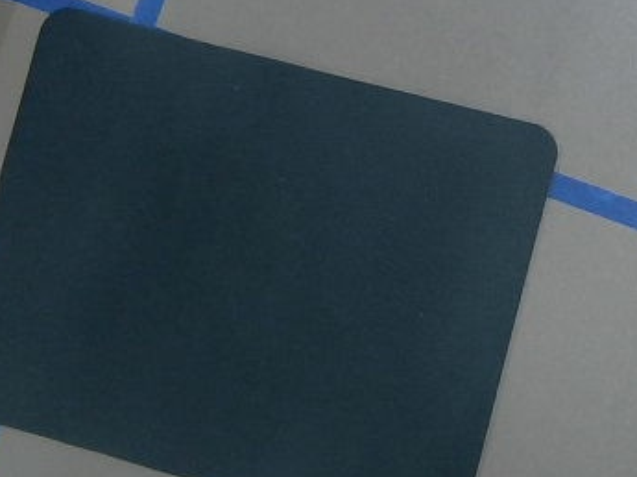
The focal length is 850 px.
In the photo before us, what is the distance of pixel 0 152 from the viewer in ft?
1.147

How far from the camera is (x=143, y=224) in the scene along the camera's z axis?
340 millimetres

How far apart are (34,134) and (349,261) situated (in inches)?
5.32

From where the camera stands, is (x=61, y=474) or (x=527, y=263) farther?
(x=61, y=474)

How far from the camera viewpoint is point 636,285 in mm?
314

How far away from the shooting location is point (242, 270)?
335 millimetres

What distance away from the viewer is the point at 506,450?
1.056 ft

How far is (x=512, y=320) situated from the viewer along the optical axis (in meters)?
0.320

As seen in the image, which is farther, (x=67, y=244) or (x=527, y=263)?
(x=67, y=244)

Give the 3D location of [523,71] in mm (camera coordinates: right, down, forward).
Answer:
(78, -64, 318)

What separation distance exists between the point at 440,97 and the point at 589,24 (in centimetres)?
6.3

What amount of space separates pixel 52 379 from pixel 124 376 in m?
0.029

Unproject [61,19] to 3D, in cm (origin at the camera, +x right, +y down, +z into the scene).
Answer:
(-10.1, -8.7, 34.4)

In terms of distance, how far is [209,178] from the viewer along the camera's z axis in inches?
13.24

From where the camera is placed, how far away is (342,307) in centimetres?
32.9

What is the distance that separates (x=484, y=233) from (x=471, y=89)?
0.056 metres

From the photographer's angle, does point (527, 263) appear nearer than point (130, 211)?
Yes

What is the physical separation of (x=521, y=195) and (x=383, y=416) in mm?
100

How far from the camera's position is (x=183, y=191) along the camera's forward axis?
0.338 metres

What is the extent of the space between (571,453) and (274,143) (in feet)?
0.537

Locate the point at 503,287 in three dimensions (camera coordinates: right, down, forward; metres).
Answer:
(0.070, 0.019, 0.320)
